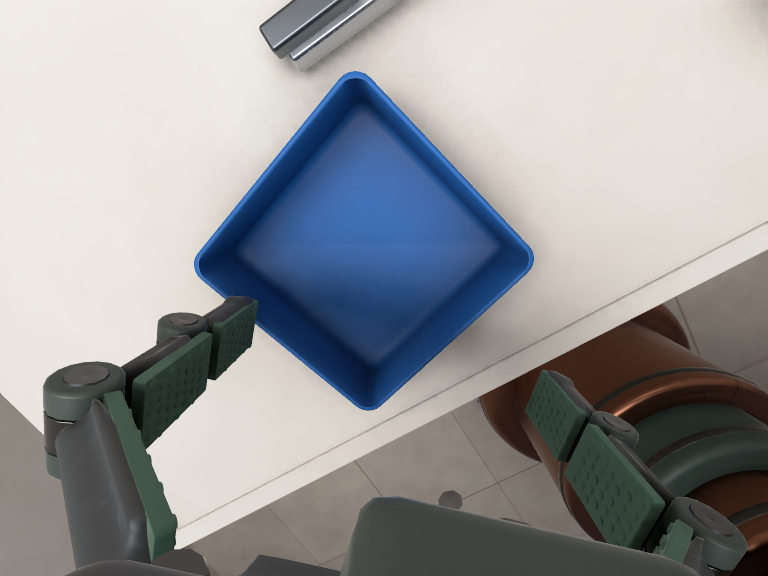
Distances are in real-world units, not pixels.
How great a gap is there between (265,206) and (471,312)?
0.442 ft

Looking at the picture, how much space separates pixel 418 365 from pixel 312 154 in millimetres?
137

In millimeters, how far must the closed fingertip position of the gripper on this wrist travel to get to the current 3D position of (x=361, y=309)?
72

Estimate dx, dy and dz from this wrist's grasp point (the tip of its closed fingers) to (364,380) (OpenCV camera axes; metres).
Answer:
(-0.019, 0.027, 0.059)

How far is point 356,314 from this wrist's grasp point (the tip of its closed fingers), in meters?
0.074

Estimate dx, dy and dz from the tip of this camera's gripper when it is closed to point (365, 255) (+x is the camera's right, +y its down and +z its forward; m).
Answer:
(-0.018, -0.054, 0.056)

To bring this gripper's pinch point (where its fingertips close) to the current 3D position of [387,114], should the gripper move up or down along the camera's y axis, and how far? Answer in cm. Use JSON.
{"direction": "up", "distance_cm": 12.2}

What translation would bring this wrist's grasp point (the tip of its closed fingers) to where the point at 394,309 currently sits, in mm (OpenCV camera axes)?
(1, -19, 66)

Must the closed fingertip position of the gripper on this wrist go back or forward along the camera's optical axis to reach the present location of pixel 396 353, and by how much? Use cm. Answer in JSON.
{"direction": "forward", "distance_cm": 6.6}

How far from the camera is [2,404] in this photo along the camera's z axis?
1025 mm

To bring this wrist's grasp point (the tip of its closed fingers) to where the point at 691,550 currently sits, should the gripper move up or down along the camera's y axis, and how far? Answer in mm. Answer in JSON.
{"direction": "down", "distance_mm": 29}

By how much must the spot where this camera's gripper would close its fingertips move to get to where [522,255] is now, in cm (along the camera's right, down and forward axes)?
(6.8, -5.1, 1.6)

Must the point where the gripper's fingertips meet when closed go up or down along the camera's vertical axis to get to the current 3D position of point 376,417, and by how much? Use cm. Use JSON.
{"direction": "down", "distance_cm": 6.4}

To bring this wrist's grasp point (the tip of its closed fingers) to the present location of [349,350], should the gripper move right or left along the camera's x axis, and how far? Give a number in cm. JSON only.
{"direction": "left", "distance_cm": 3.0}

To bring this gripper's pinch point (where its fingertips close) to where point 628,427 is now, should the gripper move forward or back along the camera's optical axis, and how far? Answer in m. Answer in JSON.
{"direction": "back", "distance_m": 0.039}

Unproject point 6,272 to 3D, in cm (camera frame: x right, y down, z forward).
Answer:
(-25.4, -1.0, 23.4)

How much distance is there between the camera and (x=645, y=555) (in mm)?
31

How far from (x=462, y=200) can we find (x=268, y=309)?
13.3cm

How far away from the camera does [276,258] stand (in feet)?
0.743

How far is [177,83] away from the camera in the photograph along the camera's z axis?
7.94 inches
